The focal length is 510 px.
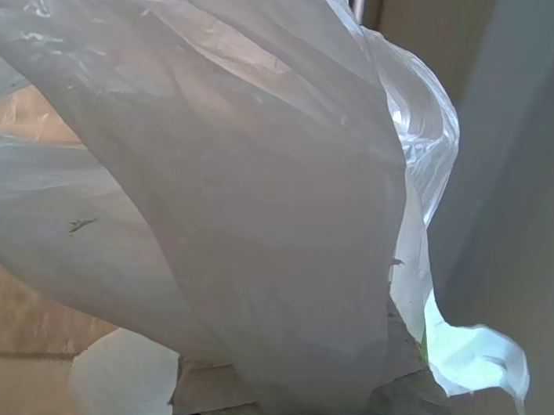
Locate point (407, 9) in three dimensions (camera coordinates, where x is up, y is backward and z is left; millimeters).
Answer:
(133, -344, -86)

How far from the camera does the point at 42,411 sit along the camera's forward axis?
2.339 feet

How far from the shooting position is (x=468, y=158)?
1.502ft

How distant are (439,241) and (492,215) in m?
0.081

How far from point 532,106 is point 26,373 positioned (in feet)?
2.482

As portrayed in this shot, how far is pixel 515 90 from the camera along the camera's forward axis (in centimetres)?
40.4

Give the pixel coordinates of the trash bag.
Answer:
(222,159)

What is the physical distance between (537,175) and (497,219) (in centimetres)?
7.4

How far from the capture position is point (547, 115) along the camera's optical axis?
0.384 m

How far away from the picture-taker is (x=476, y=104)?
1.350 feet

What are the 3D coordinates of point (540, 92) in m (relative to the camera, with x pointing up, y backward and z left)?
(0.087, -0.392, -0.197)

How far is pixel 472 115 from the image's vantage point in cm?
41.9

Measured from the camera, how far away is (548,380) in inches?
15.29

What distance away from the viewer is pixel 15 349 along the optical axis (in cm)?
77.5
